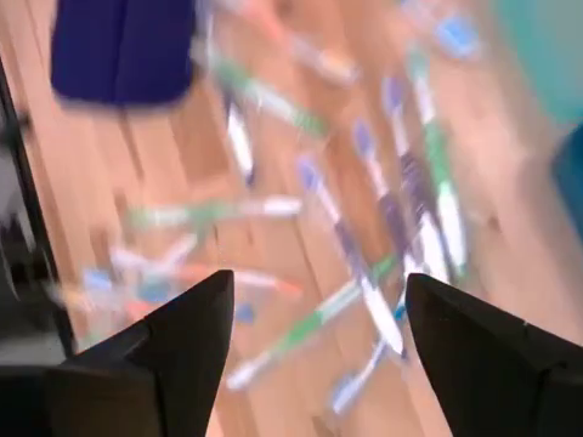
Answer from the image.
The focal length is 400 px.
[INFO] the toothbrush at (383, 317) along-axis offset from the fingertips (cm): 17
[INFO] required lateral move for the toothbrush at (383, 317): right
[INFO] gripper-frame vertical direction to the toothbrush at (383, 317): down
